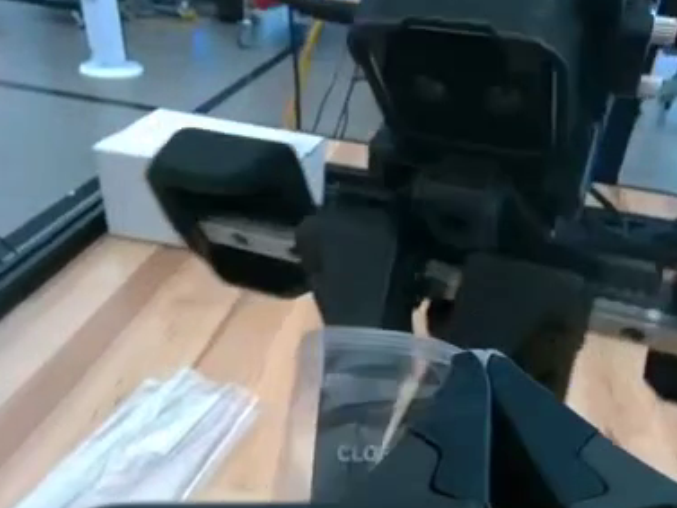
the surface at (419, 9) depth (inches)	4.7
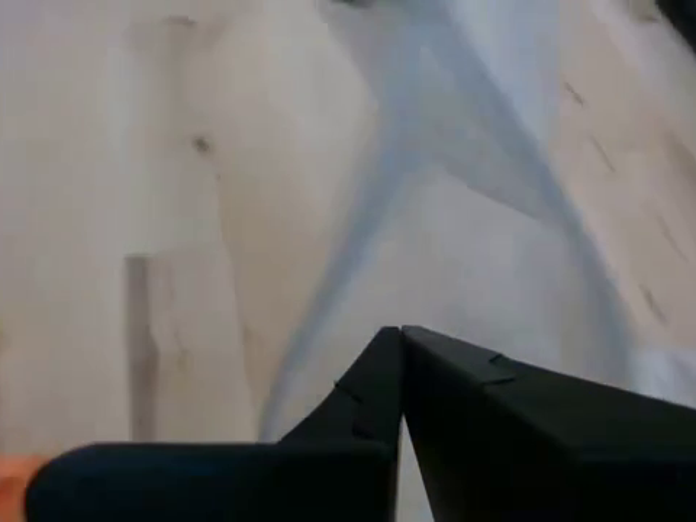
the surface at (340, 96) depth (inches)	10.2
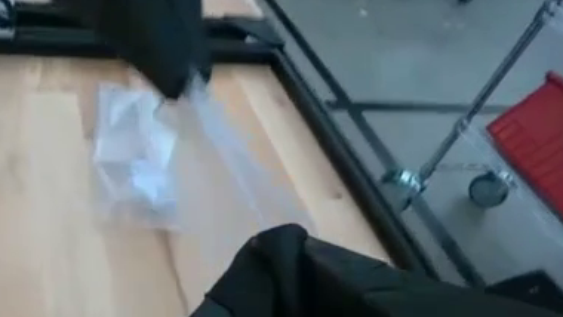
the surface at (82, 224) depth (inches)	13.0
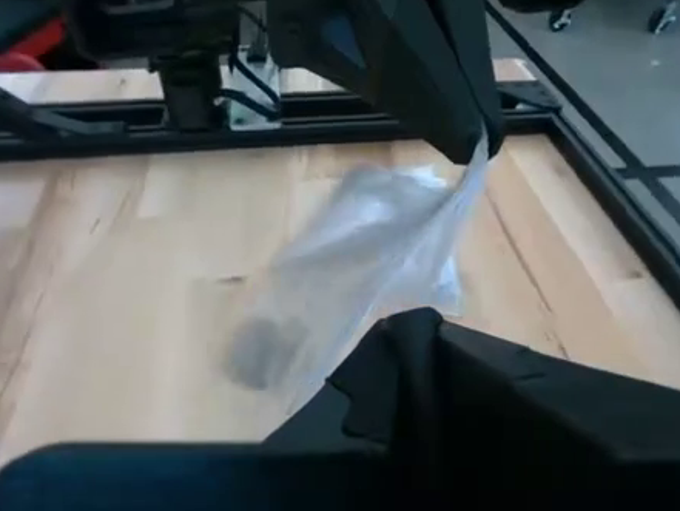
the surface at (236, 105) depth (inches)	19.4
